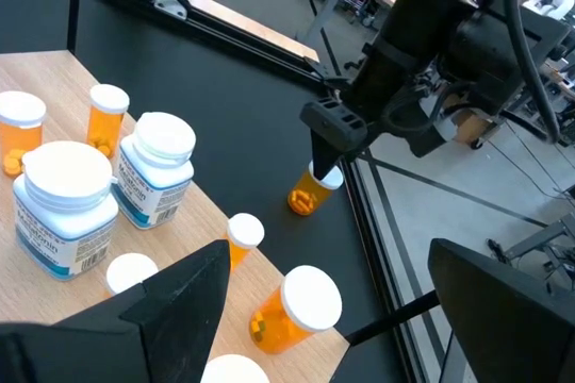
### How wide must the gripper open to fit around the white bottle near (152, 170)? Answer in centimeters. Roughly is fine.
I'd put it at 5 cm.

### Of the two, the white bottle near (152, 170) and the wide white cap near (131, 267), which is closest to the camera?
The wide white cap, it seems.

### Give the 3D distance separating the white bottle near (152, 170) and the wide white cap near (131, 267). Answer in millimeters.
It comes to 73 mm.

